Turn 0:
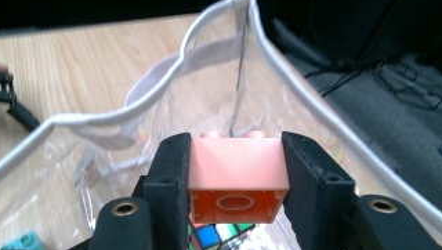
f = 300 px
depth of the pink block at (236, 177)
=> 9.8 cm
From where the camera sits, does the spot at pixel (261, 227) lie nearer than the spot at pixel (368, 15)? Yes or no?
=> Yes
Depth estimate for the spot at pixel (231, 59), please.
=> 28.0 cm
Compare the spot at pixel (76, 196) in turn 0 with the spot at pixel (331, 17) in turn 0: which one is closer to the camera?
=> The spot at pixel (76, 196) in turn 0
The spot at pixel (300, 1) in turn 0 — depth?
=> 145.0 cm
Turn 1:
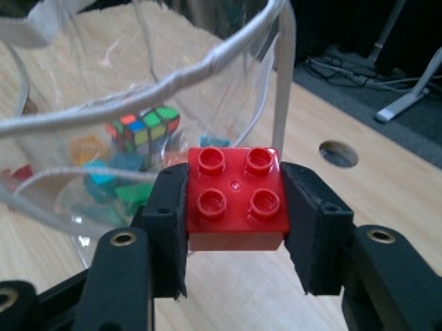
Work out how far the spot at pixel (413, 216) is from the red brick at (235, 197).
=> 31.6 cm
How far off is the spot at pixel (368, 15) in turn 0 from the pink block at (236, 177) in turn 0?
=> 148.8 cm
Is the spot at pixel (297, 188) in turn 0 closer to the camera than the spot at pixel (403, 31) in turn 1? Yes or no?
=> Yes
